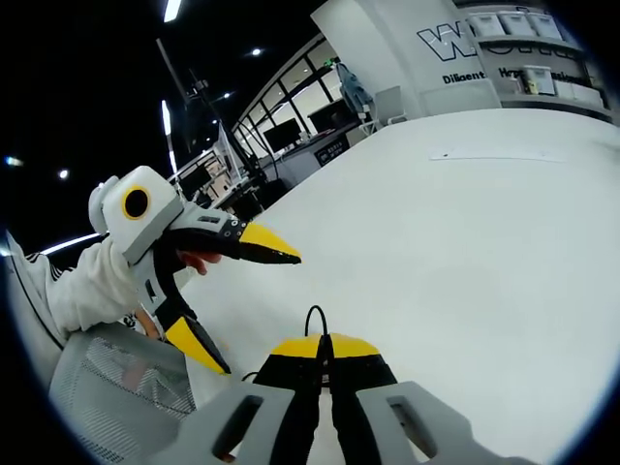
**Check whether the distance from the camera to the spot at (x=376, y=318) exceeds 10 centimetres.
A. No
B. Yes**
B.

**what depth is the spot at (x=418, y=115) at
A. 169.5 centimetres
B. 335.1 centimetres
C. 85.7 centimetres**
A.

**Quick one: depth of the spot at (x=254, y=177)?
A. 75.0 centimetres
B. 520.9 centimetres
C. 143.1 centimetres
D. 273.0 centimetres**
A.

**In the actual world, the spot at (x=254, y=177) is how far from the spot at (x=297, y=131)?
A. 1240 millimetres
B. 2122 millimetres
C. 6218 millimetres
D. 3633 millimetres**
B.

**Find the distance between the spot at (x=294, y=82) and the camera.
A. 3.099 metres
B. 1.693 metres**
A.

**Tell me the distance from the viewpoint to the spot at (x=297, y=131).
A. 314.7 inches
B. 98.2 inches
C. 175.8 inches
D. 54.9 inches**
B.

